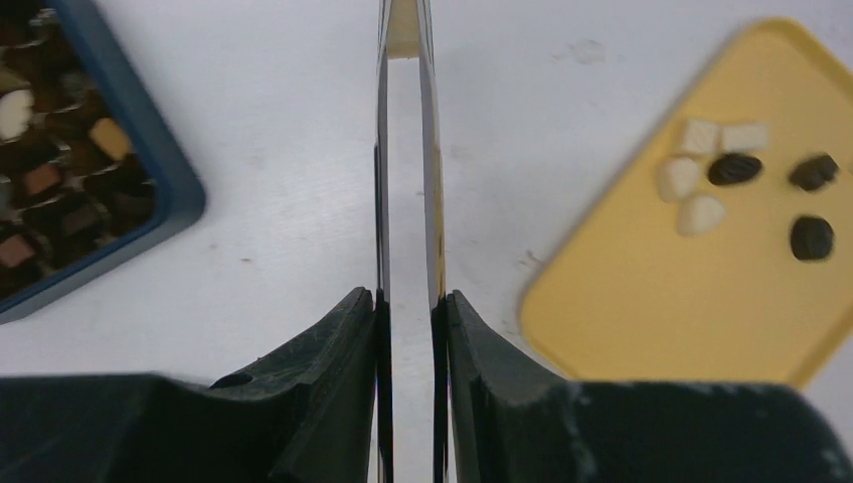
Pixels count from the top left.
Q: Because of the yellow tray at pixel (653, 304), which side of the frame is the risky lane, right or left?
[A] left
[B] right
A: B
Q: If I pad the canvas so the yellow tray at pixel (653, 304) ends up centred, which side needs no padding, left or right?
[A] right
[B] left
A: B
